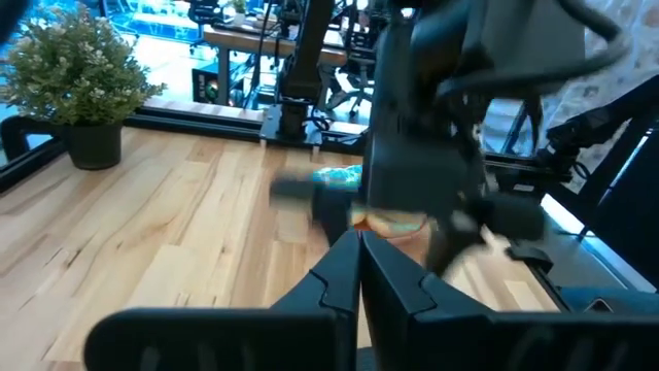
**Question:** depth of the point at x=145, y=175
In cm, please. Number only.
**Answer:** 54.0

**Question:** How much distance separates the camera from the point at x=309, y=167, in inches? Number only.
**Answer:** 25.6

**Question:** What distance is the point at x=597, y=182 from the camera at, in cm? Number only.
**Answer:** 225.8

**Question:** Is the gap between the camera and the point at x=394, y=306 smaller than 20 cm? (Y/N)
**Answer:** Y

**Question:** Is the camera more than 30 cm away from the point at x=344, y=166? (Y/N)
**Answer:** Y

